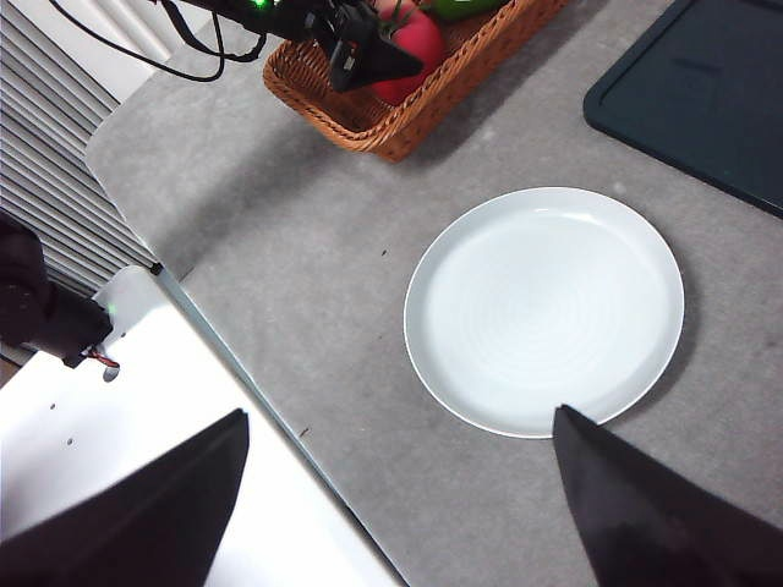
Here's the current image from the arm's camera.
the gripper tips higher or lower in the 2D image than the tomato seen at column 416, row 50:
lower
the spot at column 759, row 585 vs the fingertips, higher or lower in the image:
lower
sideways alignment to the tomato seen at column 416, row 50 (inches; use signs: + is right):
+0.5
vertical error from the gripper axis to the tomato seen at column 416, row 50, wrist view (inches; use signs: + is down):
-3.6
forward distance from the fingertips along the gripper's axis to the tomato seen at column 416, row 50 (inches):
15.4
